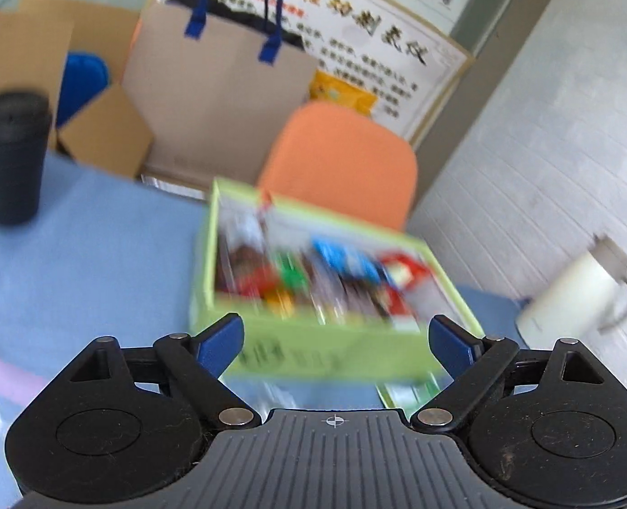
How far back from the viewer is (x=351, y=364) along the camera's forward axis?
11.49 inches

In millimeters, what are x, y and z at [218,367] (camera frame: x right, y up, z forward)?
(-33, -39, 110)

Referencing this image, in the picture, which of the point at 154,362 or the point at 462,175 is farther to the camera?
the point at 462,175

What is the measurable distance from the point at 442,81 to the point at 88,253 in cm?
105.9

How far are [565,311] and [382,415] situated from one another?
61.6cm

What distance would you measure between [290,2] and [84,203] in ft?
2.584

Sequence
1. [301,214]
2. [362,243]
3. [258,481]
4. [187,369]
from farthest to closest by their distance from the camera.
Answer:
[362,243], [301,214], [187,369], [258,481]

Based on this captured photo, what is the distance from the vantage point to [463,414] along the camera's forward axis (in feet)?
0.203

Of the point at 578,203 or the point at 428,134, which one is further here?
the point at 428,134

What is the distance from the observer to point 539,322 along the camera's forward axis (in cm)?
52.7

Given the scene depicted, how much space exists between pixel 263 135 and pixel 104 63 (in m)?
0.418

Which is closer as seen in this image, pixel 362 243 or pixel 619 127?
pixel 362 243

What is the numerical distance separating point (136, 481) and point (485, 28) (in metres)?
1.219

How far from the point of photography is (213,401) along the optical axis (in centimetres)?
6.8

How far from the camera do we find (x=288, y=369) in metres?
0.274

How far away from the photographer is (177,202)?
0.415 metres

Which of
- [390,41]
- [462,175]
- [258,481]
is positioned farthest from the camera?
[462,175]

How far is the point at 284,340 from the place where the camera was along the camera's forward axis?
0.807 ft

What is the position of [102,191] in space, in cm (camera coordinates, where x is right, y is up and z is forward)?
(-26.3, 7.5, 35.6)

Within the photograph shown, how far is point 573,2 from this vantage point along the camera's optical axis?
0.607 metres

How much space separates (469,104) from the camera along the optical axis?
0.976 m

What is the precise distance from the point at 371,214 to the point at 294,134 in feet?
0.846

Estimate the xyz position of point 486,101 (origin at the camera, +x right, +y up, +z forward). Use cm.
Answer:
(58.5, 52.2, 96.2)
